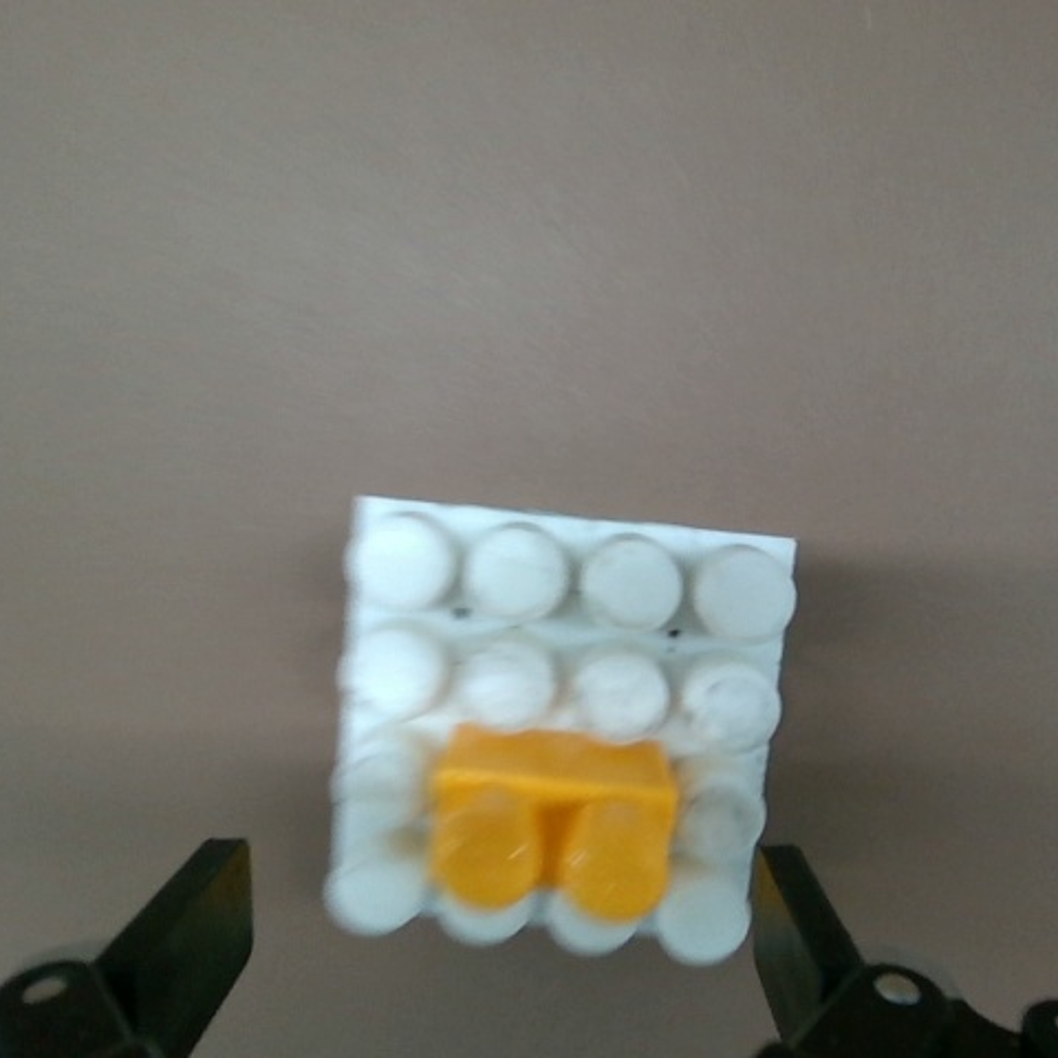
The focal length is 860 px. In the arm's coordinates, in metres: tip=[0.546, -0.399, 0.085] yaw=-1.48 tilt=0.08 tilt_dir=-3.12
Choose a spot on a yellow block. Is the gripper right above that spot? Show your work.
Yellow block: at (554, 821)
Where the gripper would land: (524, 716)
Offset right in the image ≈ 0.008 m
Offset up in the image ≈ -0.020 m
Image right, in the arm's axes = (cos(yaw), sin(yaw)) = (cos(-1.48), sin(-1.48)) = (0.091, -0.996)
Image up, in the arm's axes = (-sin(yaw), cos(yaw)) = (0.996, 0.091)
Move = offset right × image right + offset up × image up = 0.008 × (0.091, -0.996) + (-0.020) × (0.996, 0.091) = (-0.019, -0.010) m
Target = tip + move = (0.546, -0.399) + (-0.019, -0.010) = (0.527, -0.409) m
Distance to move = √((-0.019)² + (-0.010)²) = 0.021 m
Lined up (within 0.02 m)? 0.021 ≥ 0.02, so no
